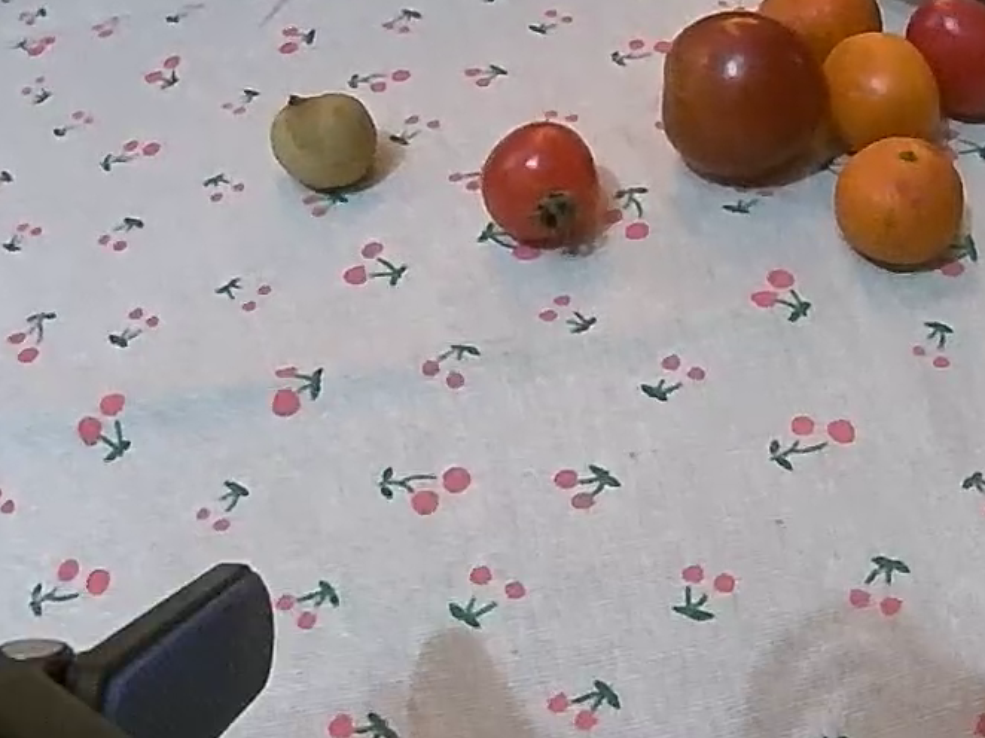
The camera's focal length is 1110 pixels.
<question>If this photo were rotated 90 degrees counterclockwise, would the dark red apple end up nearer the bottom or top?</question>
<answer>top</answer>
<question>If a crop box centered on the dark red apple were slid until it was centered on the tan round fruit at (322,140), would it slide right or left?</question>
<answer>left</answer>
<question>If the tan round fruit at (322,140) and the red tomato at (963,52) exchange spots in this image, where does the tan round fruit at (322,140) sit relative to the red tomato at (963,52), left or right?</question>
<answer>right</answer>
